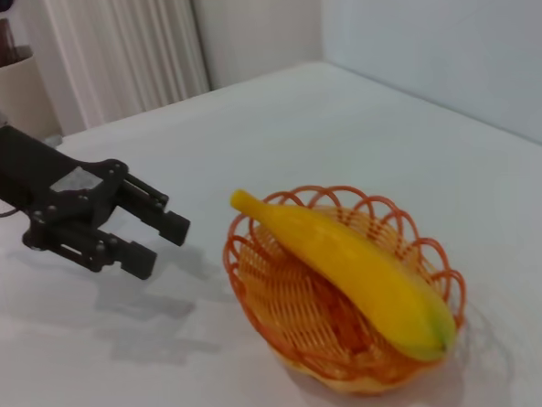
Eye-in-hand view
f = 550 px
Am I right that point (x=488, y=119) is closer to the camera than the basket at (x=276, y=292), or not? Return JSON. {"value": false}
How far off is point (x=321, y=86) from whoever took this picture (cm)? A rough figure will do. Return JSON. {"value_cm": 71}
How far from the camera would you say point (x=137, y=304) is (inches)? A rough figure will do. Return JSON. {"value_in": 15}
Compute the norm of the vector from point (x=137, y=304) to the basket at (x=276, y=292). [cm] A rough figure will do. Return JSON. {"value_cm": 10}
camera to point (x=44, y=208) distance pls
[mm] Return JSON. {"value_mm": 317}
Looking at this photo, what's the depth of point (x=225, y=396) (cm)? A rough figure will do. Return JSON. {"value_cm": 31}
